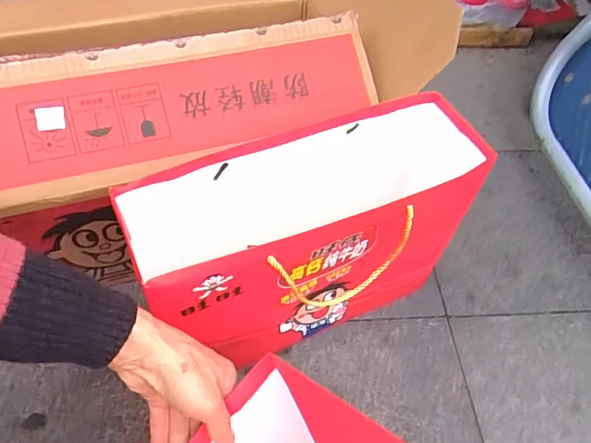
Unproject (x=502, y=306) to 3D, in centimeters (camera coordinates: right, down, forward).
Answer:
(27.3, 11.2, 65.7)

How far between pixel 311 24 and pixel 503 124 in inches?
18.65

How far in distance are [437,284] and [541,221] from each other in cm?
21.5

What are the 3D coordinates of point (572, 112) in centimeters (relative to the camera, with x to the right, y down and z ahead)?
(43.2, -17.0, 77.7)

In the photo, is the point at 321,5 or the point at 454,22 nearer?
the point at 454,22

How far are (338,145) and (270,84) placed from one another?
105 millimetres

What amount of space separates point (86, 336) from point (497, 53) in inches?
36.29

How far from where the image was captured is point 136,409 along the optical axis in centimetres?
55.7

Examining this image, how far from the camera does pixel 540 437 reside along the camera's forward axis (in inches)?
22.25

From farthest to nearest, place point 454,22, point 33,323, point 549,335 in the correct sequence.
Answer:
point 549,335 → point 454,22 → point 33,323

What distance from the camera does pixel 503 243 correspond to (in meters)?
0.719

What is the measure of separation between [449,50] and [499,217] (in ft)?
1.082

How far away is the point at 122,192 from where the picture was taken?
42.8cm

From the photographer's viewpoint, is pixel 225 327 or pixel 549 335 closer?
pixel 225 327

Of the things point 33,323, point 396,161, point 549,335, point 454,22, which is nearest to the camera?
point 33,323

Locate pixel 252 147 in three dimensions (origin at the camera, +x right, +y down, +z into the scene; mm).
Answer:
(-41, -69, 465)

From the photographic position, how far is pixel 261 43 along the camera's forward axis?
1.775 feet

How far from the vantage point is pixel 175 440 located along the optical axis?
1.320 ft

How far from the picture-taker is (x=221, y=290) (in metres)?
0.423

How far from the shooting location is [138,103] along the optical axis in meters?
0.512

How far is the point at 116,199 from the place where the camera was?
0.429 metres

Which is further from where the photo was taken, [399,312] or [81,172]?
[399,312]

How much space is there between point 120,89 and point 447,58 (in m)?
0.336
